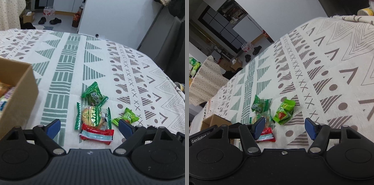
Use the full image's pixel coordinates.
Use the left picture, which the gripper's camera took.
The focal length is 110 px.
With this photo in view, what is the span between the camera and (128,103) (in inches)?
11.33

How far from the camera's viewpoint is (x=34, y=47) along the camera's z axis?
1.101 feet

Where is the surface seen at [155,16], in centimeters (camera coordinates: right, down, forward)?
(87.0, -104.4, 95.9)

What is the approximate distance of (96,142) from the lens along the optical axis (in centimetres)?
20.0

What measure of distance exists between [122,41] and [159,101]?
4.336 ft

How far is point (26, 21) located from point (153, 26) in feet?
6.646

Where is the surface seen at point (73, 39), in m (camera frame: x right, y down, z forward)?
(-0.083, -0.232, 0.422)

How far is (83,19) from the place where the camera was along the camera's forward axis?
1.136m

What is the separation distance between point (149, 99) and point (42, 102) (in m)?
0.321

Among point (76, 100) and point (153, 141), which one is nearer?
point (153, 141)

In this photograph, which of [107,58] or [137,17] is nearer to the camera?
[107,58]

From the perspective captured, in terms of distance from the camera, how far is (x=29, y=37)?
14.74 inches

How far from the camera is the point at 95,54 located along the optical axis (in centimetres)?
38.6

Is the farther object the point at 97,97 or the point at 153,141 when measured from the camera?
the point at 97,97

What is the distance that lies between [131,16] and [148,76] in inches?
45.95

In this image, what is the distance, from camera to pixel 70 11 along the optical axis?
1.909m

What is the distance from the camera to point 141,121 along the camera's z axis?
265 mm
